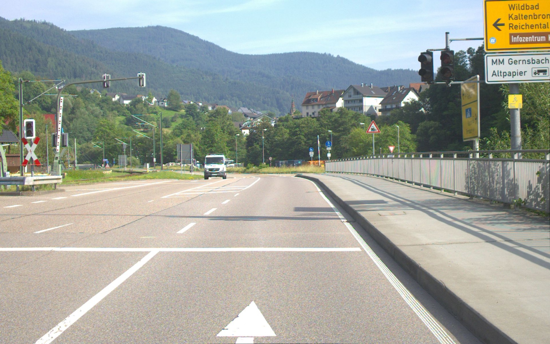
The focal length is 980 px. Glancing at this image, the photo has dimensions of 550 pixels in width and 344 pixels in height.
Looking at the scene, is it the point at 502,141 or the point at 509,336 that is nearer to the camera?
the point at 509,336

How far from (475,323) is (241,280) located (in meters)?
4.11

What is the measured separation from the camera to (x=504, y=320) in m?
8.06

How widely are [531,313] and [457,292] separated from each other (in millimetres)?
1318

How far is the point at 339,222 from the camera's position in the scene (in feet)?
70.6

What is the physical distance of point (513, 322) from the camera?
7998 mm

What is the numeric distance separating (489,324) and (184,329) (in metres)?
2.65

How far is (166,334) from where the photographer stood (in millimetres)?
8518

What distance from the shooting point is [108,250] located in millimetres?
15570

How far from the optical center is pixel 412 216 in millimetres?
19939

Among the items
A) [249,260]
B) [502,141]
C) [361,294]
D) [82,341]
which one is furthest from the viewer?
[502,141]

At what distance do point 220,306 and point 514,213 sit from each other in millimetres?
10794

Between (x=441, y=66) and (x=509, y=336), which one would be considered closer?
(x=509, y=336)

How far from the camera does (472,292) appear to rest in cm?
958

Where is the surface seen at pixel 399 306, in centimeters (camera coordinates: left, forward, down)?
(-128, 993, 138)

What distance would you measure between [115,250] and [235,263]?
8.88ft

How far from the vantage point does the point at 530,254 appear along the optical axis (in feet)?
41.2

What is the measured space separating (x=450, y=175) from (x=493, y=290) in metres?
19.6

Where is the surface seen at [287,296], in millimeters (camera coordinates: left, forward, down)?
(-157, 10668, 1377)

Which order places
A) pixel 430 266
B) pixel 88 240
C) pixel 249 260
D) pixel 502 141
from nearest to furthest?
1. pixel 430 266
2. pixel 249 260
3. pixel 88 240
4. pixel 502 141

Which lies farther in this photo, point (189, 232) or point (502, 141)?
point (502, 141)

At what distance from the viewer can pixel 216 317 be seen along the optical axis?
30.6ft

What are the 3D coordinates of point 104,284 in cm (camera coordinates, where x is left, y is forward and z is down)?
(200, 1161, 136)
